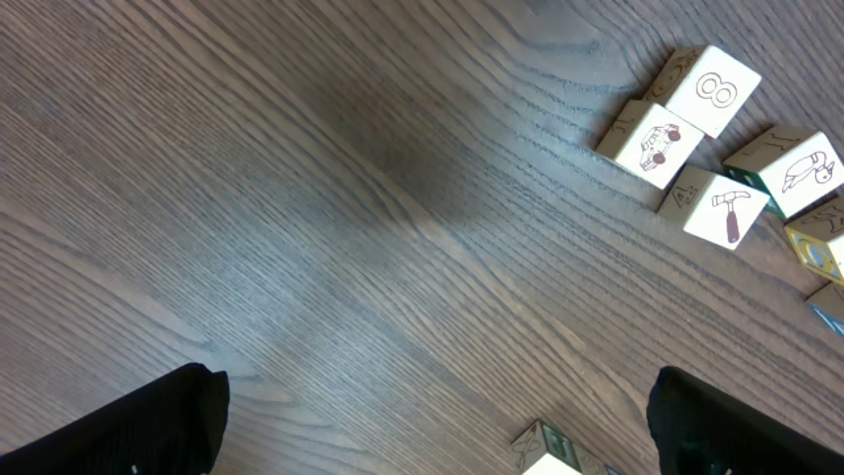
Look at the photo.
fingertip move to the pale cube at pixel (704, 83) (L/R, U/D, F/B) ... right by 4.9 in, then up by 2.0 in, then forward by 5.1 in
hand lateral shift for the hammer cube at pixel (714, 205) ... right by 5.6 in
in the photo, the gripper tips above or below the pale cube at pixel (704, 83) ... below
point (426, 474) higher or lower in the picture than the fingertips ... lower
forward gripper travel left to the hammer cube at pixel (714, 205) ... 4.8 in
